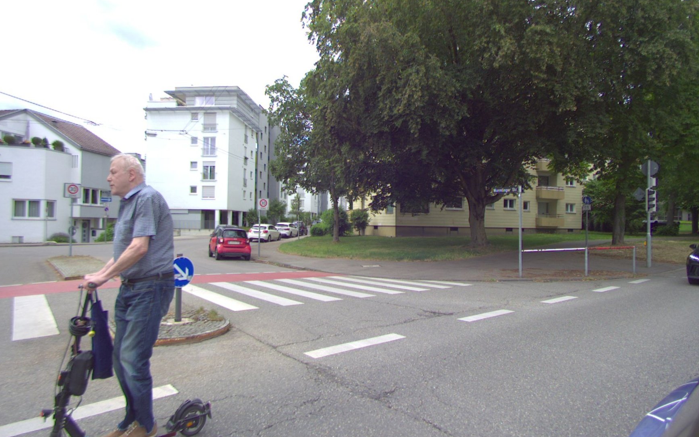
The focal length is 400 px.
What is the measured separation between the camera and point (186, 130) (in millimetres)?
47661

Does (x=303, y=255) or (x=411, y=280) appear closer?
(x=411, y=280)

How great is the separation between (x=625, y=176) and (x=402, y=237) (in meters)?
13.9

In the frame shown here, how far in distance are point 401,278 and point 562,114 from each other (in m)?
9.49

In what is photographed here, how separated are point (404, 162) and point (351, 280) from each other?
11113mm

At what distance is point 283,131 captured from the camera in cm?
3123

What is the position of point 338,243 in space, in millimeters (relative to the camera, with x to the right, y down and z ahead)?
(-715, 1531, 25694)

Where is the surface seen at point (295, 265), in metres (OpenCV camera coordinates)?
(-2.25, 1.88, 16.60)

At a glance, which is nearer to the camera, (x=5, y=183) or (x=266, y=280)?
(x=266, y=280)

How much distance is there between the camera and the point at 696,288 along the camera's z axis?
10.7m

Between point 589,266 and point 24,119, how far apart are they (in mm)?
42406

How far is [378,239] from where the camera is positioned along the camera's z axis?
28510 millimetres

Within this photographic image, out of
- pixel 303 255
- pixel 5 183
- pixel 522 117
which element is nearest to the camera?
pixel 522 117

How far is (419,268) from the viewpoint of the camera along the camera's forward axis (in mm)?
15422

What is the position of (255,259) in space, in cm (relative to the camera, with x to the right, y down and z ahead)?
(-460, 192, 1934)

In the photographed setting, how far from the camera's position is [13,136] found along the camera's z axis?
107 feet

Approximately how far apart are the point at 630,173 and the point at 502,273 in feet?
52.6

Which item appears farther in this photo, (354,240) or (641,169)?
(354,240)

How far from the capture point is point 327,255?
2005 cm

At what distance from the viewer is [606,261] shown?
57.9 ft

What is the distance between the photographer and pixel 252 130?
186ft

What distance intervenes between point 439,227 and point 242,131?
30804 millimetres

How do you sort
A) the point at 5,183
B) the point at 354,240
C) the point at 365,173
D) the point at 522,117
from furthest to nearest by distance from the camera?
1. the point at 5,183
2. the point at 354,240
3. the point at 365,173
4. the point at 522,117
